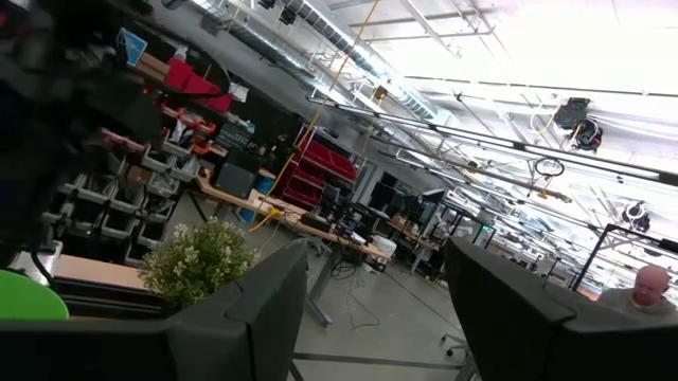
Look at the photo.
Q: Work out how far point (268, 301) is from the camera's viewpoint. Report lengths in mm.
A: Approximately 66mm
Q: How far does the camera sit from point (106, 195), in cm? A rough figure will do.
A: Approximately 188cm
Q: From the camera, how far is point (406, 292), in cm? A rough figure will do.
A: Approximately 454cm
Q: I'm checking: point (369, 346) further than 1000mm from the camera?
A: Yes
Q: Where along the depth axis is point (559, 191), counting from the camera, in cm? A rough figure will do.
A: Approximately 463cm
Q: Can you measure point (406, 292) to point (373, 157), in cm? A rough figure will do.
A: Approximately 209cm
